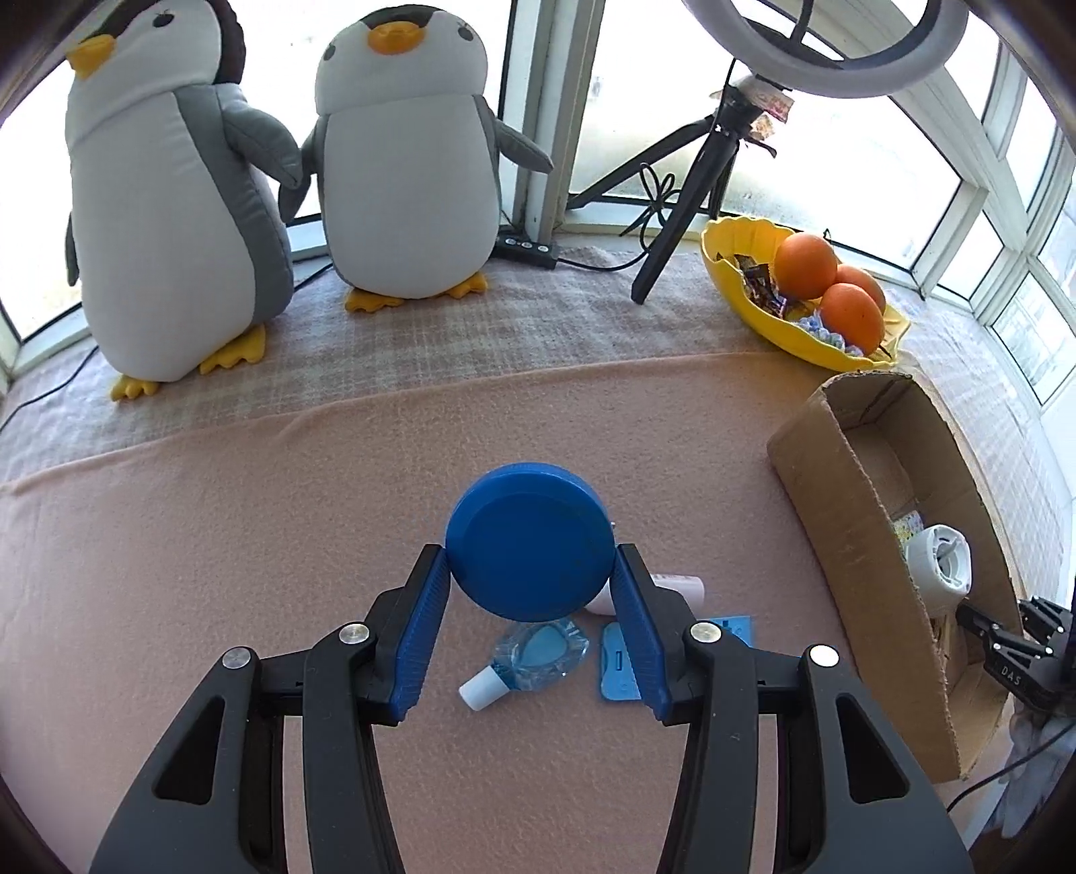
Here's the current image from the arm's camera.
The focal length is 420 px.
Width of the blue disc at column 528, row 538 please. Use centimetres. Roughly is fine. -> 5 centimetres
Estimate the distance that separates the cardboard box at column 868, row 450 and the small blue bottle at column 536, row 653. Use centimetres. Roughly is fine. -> 29 centimetres
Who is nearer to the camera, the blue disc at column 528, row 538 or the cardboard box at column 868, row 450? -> the blue disc
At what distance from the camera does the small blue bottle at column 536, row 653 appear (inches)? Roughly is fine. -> 6 inches
